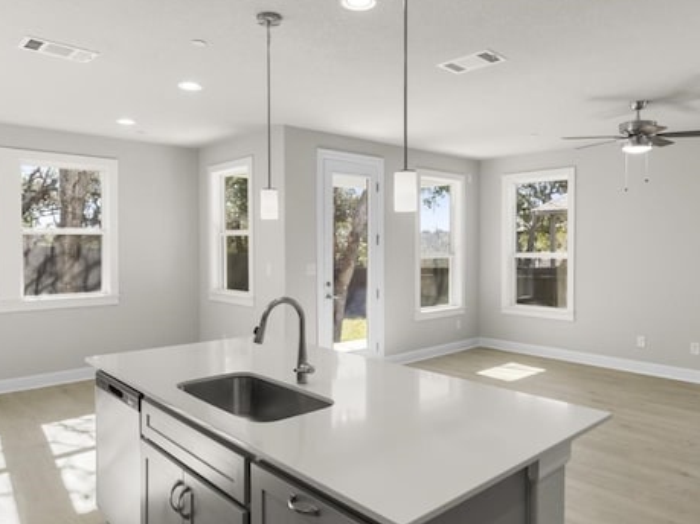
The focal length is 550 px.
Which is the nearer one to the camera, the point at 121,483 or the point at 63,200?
the point at 121,483

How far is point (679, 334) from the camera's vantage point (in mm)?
5732

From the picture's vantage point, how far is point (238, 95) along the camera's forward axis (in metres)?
4.11

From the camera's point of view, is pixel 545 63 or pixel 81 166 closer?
pixel 545 63

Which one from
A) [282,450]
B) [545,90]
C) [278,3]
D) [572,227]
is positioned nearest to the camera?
[282,450]

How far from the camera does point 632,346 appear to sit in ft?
20.0

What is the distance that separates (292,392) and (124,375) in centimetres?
78

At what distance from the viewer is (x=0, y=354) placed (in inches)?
202

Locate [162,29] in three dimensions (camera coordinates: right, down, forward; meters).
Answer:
(-0.98, -1.21, 2.82)

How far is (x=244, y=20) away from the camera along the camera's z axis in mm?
2708

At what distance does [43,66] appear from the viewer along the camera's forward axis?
11.2 ft

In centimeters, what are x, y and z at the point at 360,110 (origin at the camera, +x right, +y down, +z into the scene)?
(9, -127, 456)

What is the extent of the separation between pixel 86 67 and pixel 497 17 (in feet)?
8.28

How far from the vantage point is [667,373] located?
5.82m

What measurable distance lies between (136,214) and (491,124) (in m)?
3.81

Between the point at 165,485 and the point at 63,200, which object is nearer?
the point at 165,485

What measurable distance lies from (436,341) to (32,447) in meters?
4.50

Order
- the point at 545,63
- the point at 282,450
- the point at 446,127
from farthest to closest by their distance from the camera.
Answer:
the point at 446,127
the point at 545,63
the point at 282,450

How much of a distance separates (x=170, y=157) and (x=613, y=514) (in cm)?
533

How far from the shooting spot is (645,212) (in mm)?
5915

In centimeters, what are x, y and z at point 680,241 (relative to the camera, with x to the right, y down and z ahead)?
(341, -22, 568)

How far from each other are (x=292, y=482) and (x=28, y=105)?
13.8 ft

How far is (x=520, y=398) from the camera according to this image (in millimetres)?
2053
